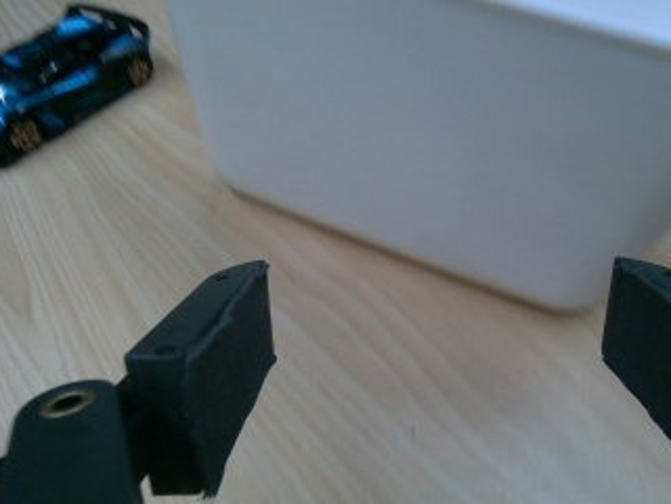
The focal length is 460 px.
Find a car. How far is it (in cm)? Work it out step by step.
Pixel: (42, 80)
Opposite edges: (23, 43), (68, 128)
Apparent size = √((68 - 23)² + (128 - 43)²) = 96 px
Physical size ≈ 6.0 cm
Depth = focal length · physical size / apparent size = 460 · 6.0 / 96 = 28.8 cm
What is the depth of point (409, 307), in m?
0.24
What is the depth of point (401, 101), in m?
0.18
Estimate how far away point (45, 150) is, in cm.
27.8
